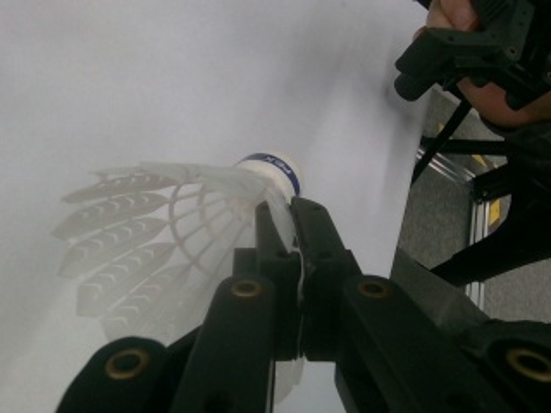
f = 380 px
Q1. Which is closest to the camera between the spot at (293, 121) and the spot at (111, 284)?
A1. The spot at (111, 284)

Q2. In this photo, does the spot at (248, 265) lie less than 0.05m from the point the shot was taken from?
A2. No

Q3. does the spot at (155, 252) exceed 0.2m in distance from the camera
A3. No

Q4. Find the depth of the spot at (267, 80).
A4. Around 0.266m

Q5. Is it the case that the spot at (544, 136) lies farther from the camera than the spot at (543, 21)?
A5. Yes

